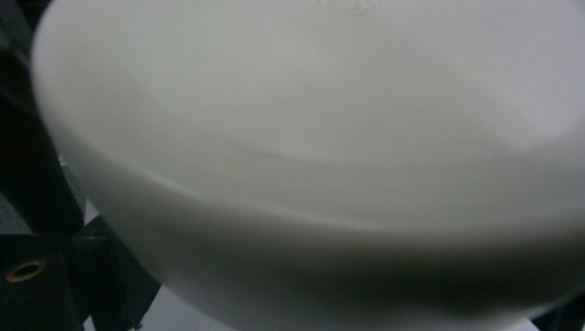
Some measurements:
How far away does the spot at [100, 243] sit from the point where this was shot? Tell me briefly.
Estimated at 56 mm.
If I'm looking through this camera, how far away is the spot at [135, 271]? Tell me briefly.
Depth: 63 mm.
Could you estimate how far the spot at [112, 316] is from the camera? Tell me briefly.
I'd say 58 mm.
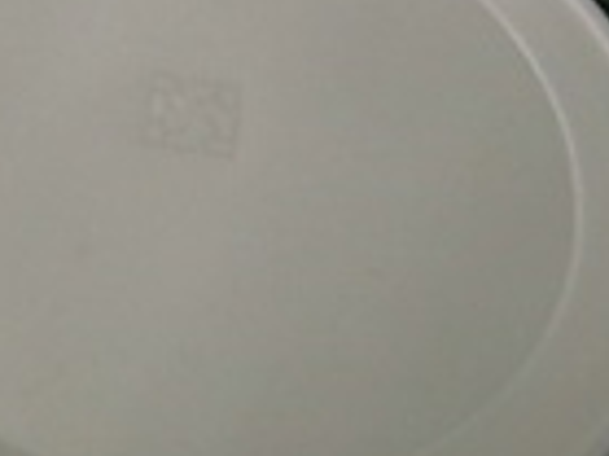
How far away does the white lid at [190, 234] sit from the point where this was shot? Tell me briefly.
Estimated at 75 mm.
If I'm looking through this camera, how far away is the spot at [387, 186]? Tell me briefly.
Depth: 81 mm.
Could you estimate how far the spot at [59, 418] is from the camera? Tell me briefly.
I'd say 66 mm.
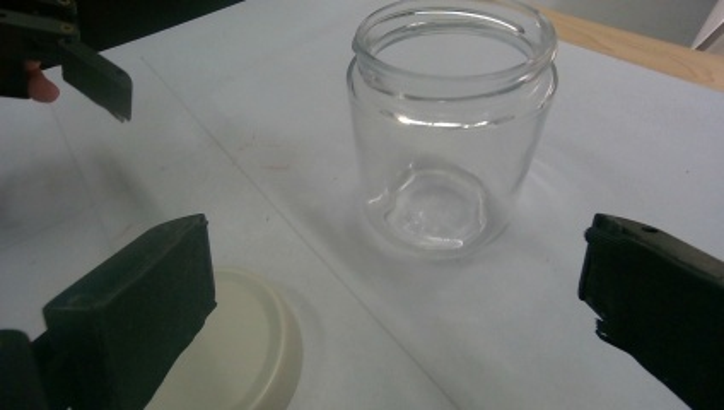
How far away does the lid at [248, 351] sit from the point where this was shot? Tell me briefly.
Estimated at 155 mm.
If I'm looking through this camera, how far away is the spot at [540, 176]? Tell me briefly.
Depth: 231 mm.
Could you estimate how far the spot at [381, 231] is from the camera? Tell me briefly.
I'd say 214 mm.
